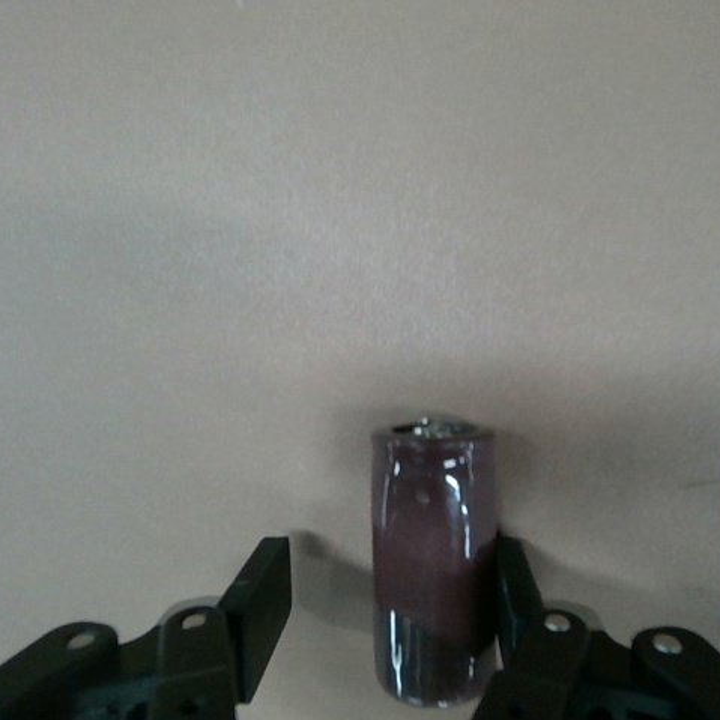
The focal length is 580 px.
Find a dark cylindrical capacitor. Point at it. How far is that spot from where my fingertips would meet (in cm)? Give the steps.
Where the fingertips would meet: at (389, 587), depth ≈ 16.4 cm
Dark cylindrical capacitor: at (432, 564), depth ≈ 13.3 cm
Forward = object depth − fingertip depth = 13.3 − 16.4 = -3.1 cm
Right of the fingertips ≈ 1.2 cm
Down from the fingertips ≈ -1.7 cm
Straight-line distance = √(forward² + right² + down²) = √((-3.1)² + 1.2² + (-1.7)²) = 3.7 cm
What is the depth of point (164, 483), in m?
0.17
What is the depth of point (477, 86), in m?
0.15
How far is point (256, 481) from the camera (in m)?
0.17
